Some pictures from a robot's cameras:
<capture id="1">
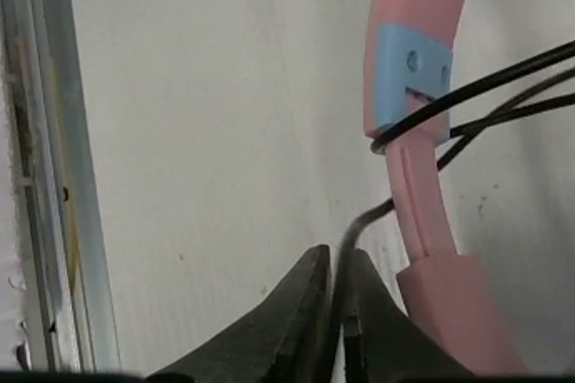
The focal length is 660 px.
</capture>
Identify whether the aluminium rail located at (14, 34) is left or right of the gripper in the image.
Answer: left
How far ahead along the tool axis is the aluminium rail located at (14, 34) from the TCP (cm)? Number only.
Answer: 16.4
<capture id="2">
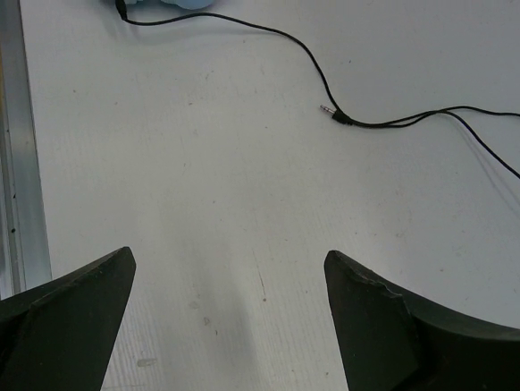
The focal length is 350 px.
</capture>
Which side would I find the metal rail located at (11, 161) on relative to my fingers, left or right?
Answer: left
